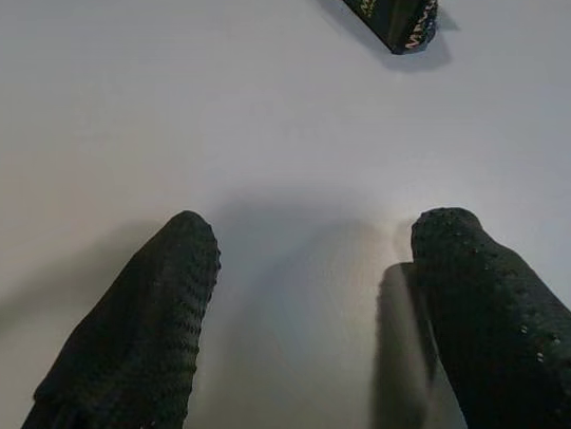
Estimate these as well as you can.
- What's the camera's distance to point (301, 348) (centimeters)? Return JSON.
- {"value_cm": 10}
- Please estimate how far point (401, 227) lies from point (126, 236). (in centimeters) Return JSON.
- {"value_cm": 7}
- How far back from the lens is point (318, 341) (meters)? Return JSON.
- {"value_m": 0.10}
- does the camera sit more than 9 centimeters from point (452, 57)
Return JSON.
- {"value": true}
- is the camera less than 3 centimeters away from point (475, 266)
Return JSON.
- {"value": false}
